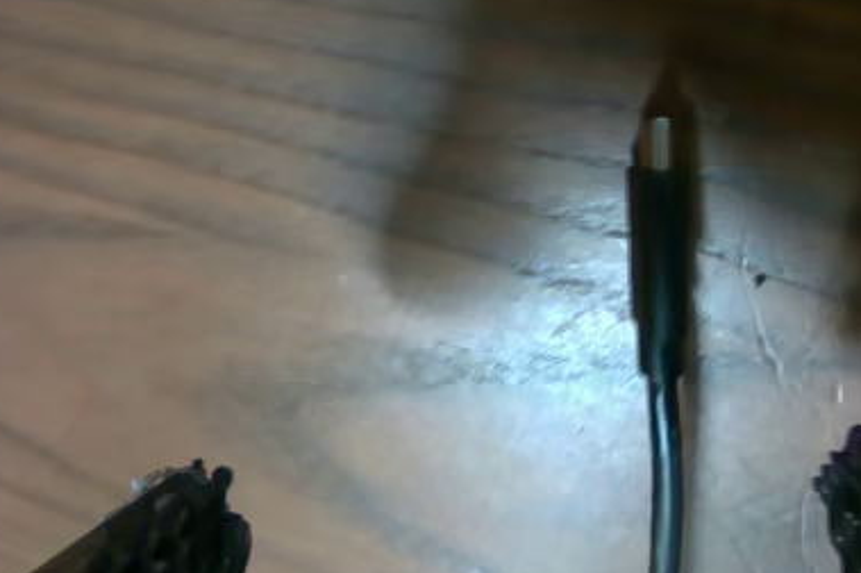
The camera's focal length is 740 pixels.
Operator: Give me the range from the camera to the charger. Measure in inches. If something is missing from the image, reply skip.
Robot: 4.1 inches.
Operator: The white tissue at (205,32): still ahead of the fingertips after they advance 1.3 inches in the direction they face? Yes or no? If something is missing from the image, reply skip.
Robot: skip
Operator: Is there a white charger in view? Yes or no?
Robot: No.
